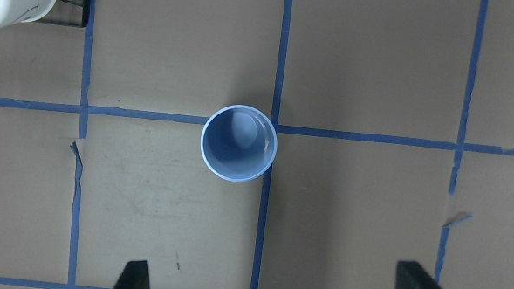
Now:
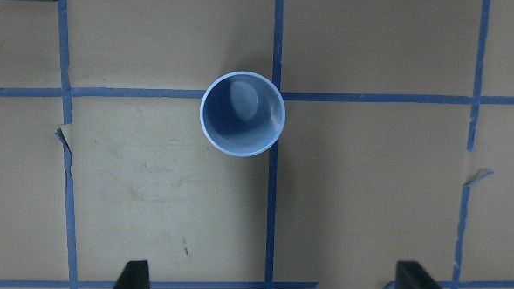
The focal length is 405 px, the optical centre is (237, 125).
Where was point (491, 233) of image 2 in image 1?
[468, 275]
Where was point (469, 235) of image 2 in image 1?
[446, 274]
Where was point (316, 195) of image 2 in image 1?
[304, 223]
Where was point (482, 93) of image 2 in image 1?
[465, 141]
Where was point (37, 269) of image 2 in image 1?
[39, 270]
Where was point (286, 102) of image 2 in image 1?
[282, 135]
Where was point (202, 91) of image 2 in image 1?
[206, 118]
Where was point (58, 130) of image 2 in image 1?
[73, 143]
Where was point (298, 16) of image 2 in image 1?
[299, 58]
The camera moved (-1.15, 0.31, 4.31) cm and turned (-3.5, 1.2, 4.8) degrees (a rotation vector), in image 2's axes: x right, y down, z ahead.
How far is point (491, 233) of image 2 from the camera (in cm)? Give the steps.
Same point in image 1: (468, 275)
Lens distortion: small
With the camera's turn undone = (468, 275) rotated by (3.5, -1.2, -4.8) degrees = (463, 227)
Disparity in x = 463 − 491 = -28 px
Pixels from centre = 463 − 237 = 226 px
Depth = (focal length × move right − pixels from centre × move ahead) ÷ disparity = (405 × (-1.15) − 226 × 4.31) ÷ (-28) = (-465.75 − 974.06) ÷ (-28) = -1439.81 ÷ (-28) = 51.4 cm
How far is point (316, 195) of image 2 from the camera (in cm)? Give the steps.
Same point in image 1: (304, 223)
Lens distortion: small
With the camera's turn undone = (304, 223) rotated by (3.5, -1.2, -4.8) degrees = (301, 191)
Disparity in x = 301 − 316 = -15 px
Pixels from centre = 301 − 237 = 64 px
Depth = (focal length × move right − pixels from centre × move ahead) ÷ disparity = (405 × (-1.15) − 64 × 4.31) ÷ (-15) = (-465.75 − 275.84) ÷ (-15) = -741.59 ÷ (-15) = 49.4 cm
